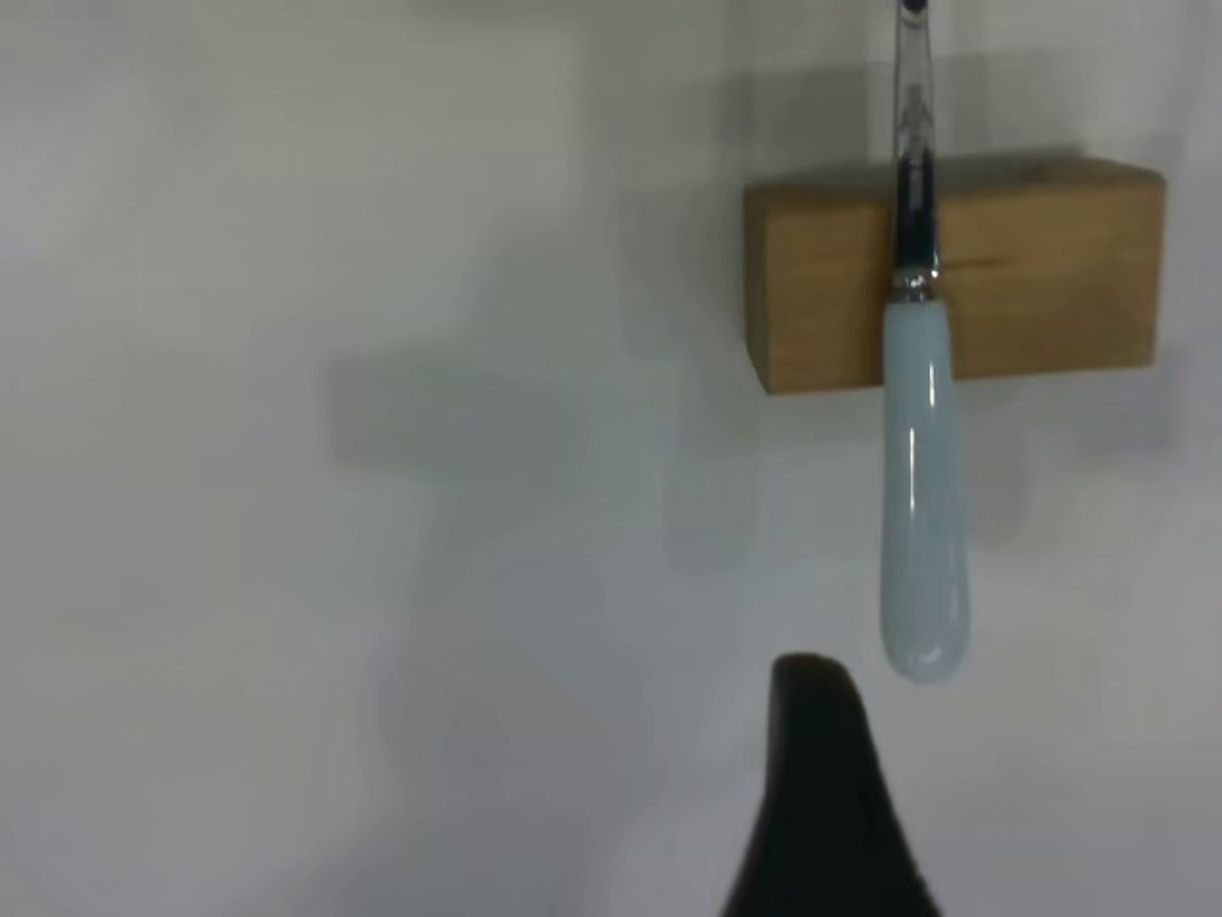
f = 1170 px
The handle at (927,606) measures 1.1 cm across.
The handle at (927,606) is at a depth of 18.0 cm.
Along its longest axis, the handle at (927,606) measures 5.8 cm.
